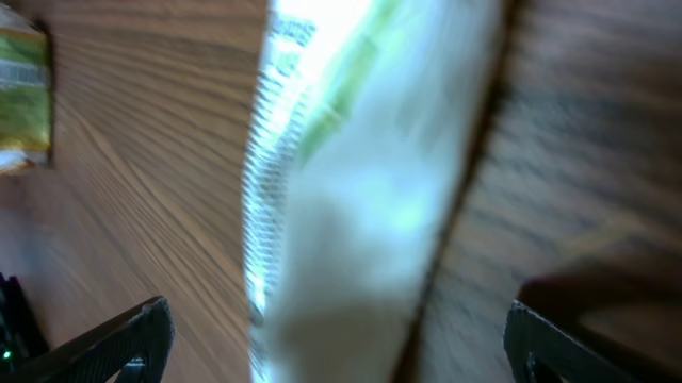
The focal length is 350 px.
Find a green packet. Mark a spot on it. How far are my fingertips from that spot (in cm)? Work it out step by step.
Where the fingertips would meet: at (337, 316), depth ~ 9.5 cm
Green packet: at (25, 75), depth ~ 28.5 cm
Ahead = object depth - fingertip depth = 28.5 - 9.5 = 19.0 cm
Right of the fingertips ~ -26.0 cm
Down from the fingertips ~ -13.1 cm
Straight-line distance = sqrt(ahead**2 + right**2 + down**2) = sqrt(19.0**2 + (-26.0)**2 + (-13.1)**2) = 34.8 cm
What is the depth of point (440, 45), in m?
0.083
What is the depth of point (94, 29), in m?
0.238
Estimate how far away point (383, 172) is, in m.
0.094
